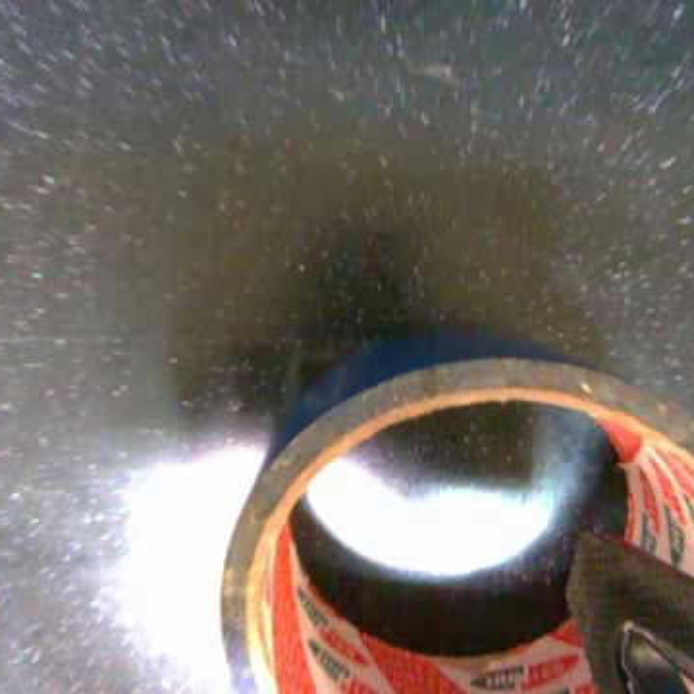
Q1. What vertical offset, in the gripper frame, lies between the tape roll @ (440,394) and the gripper's approach axis? [centimetres]
A1. 2.5 centimeters up

Q2. The gripper must shift which way to line up with the tape roll @ (440,394), left or right?
A2. right

Q3. Camera distance of the tape roll @ (440,394)? [centimetres]
A3. around 9.3 centimeters

